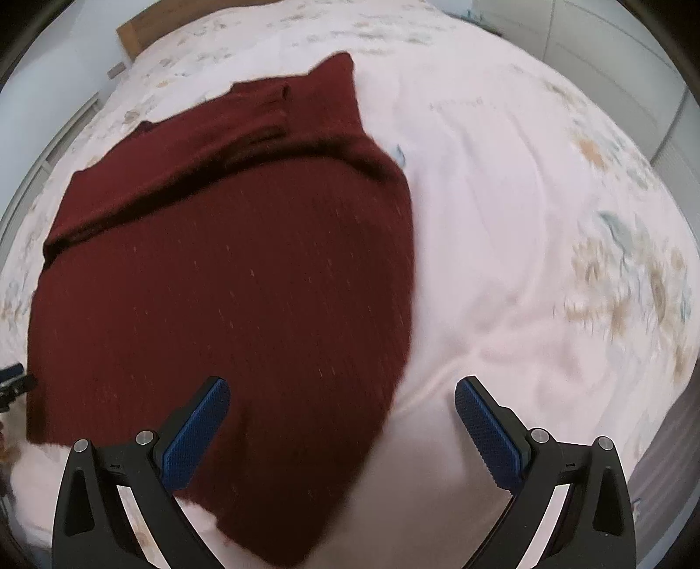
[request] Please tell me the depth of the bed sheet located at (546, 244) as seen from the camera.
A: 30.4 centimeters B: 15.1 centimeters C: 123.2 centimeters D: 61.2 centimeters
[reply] B: 15.1 centimeters
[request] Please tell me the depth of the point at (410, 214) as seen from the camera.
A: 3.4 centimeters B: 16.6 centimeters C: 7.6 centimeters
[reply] B: 16.6 centimeters
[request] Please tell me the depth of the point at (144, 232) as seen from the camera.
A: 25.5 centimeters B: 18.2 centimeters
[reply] B: 18.2 centimeters
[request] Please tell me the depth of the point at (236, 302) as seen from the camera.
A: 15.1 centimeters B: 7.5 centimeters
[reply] A: 15.1 centimeters
